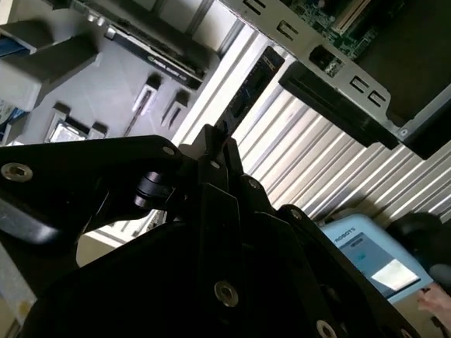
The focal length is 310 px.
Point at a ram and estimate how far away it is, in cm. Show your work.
Position in the image: (255, 88)
Opposite edges: (227, 123), (276, 52)
Size in the image = sqrt((276 - 227)^2 + (123 - 52)^2) = 86 px
Actual size: about 4.0 cm
Distance = focal length * actual size / size in the image = 310 * 4.0 / 86 = 14.4 cm
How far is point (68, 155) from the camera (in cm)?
8.4
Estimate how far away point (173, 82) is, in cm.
34.1
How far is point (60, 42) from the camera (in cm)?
31.9
